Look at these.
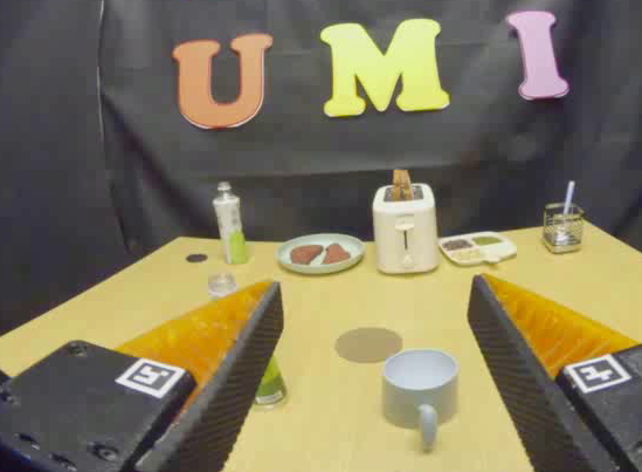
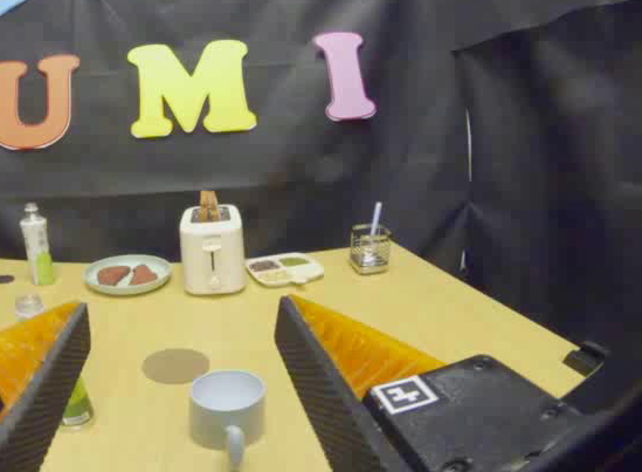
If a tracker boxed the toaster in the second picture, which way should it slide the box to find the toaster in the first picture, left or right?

right

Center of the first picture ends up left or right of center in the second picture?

left

